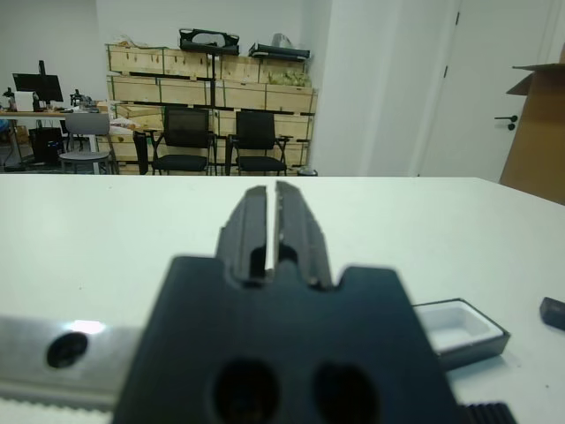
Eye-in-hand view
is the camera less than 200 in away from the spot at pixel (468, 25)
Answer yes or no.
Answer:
Yes
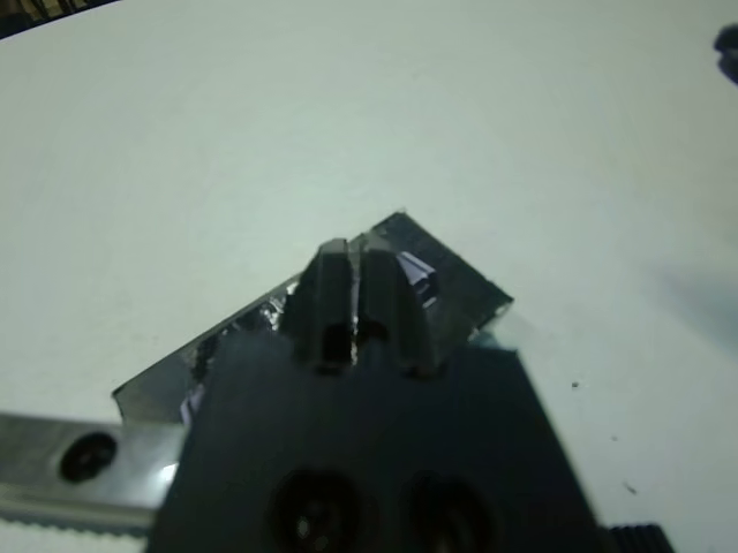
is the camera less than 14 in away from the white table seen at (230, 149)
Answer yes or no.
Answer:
Yes
